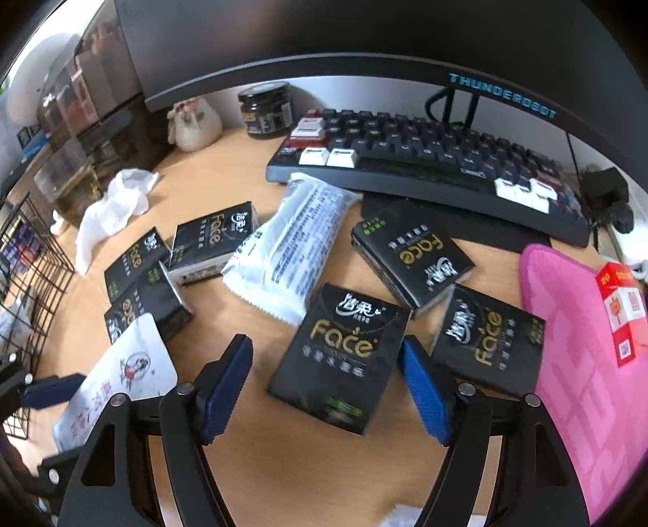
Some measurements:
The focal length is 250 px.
Of the black tissue pack seen at (340,357) and the spot at (209,281), the one with the larger depth is the spot at (209,281).
The 3D distance between the spot at (152,339) and the black tissue pack seen at (340,357) comes to 96 millimeters.
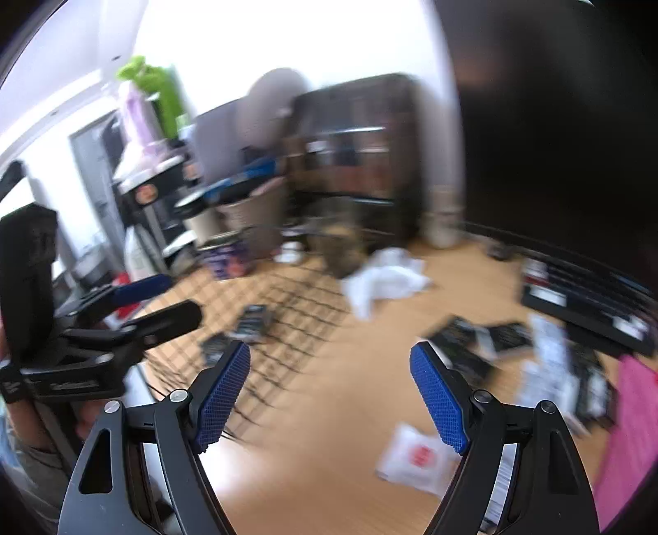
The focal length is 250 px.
Of the spot at (188,113) and the white packet seen at (415,457), the one with the larger depth is the spot at (188,113).
The 3D distance between the spot at (458,272) and the spot at (196,394) comes to 415 millimeters.
